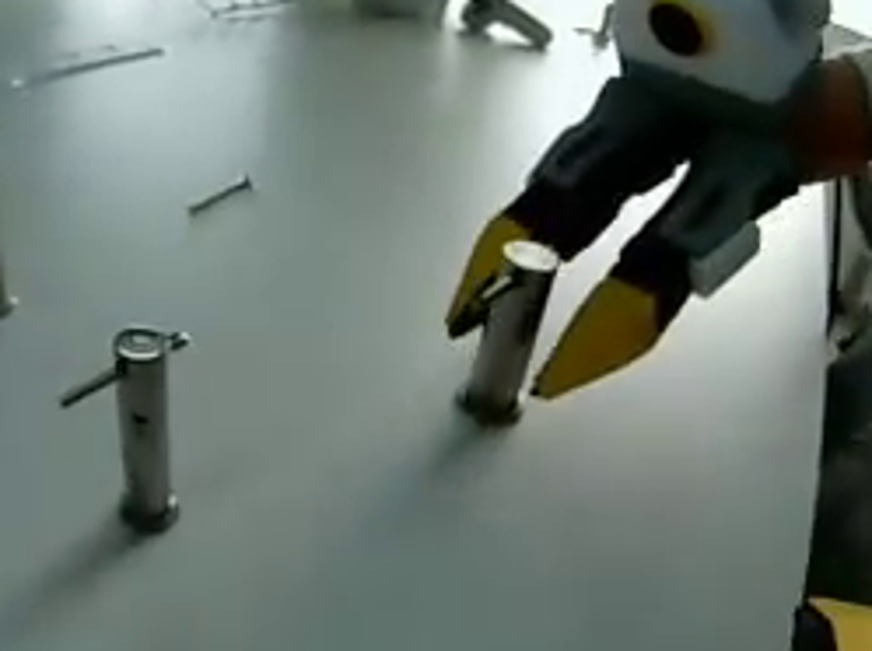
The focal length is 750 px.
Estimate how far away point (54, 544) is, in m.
0.191
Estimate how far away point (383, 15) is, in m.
0.917
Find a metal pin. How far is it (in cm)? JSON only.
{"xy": [520, 292], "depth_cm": 24.8}
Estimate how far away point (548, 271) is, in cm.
24.5
